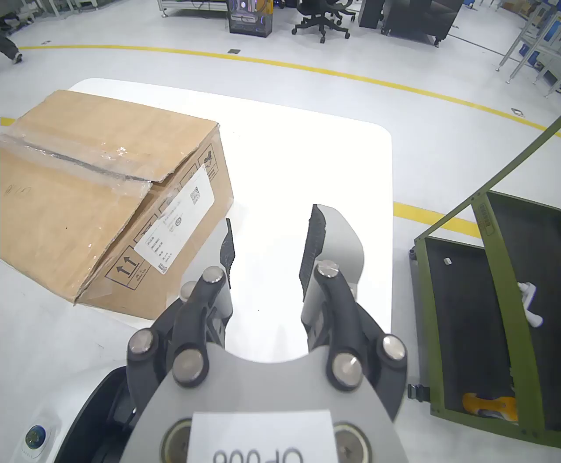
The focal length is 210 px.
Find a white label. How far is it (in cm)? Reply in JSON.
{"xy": [160, 245], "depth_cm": 23.9}
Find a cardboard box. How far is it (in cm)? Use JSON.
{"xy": [100, 179], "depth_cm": 21.4}
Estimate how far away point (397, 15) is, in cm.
239.9
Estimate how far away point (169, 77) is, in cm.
184.4
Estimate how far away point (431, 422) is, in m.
0.69
